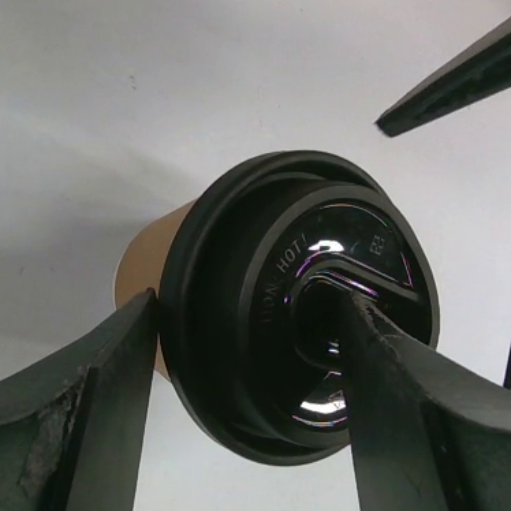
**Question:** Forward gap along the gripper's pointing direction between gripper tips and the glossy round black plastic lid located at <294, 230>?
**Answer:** Approx. 6 mm.

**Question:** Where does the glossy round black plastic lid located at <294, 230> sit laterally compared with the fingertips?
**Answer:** Right: 12 mm.

